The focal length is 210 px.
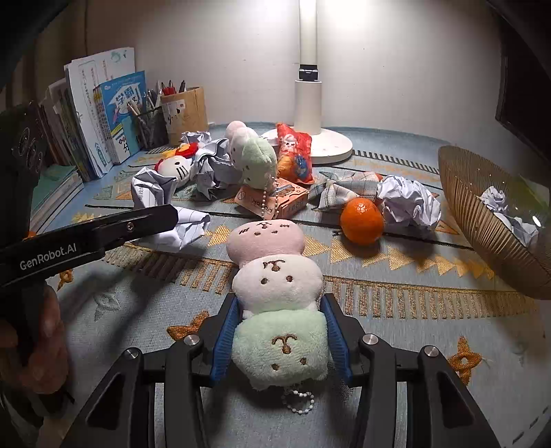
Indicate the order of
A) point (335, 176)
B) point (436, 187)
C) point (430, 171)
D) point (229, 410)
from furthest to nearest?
1. point (430, 171)
2. point (436, 187)
3. point (335, 176)
4. point (229, 410)

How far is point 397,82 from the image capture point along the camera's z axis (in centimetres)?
27.4

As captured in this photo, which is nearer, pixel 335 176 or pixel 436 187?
pixel 335 176

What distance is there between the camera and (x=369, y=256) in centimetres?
17.1

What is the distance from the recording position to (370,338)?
0.07m

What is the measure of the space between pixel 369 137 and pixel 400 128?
7.9 centimetres

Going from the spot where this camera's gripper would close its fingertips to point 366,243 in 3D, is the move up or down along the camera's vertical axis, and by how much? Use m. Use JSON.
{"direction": "up", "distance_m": 0.037}

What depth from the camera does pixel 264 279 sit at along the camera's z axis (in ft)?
0.37

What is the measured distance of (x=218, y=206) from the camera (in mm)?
225

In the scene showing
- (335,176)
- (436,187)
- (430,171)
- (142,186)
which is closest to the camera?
(142,186)

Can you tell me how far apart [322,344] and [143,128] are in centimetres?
54.3

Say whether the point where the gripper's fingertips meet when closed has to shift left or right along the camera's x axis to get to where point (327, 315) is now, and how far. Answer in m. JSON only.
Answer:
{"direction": "right", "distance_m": 0.024}

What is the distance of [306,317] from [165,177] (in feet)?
0.46

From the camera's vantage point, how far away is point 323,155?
0.28 metres

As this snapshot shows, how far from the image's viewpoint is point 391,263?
16.5 centimetres

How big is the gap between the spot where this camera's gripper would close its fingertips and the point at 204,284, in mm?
65

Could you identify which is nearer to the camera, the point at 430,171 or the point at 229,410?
the point at 229,410

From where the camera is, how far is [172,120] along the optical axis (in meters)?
0.34

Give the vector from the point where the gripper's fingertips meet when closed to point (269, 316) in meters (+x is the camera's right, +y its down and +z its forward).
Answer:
(-0.005, -0.001, -0.028)

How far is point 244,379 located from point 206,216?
124 millimetres

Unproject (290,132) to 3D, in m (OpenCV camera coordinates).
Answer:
(0.015, -0.136, 0.234)

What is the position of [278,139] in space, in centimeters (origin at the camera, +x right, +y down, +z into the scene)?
(0.1, -13.0, 24.0)

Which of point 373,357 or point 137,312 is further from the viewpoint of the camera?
point 137,312

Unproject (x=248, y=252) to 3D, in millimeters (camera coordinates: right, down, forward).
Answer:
(-19, 5, 135)

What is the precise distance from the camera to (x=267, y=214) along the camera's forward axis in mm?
191

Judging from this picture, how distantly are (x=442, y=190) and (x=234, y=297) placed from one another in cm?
33.8

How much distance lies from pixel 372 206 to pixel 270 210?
90mm
